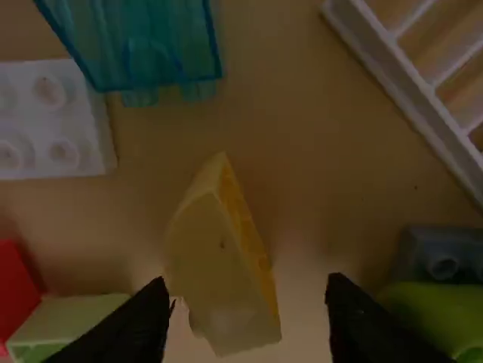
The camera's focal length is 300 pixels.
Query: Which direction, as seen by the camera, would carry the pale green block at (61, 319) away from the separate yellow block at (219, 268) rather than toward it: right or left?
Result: left
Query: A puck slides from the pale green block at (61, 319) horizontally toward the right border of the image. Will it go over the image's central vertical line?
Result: yes
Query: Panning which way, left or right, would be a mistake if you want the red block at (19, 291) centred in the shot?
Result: right
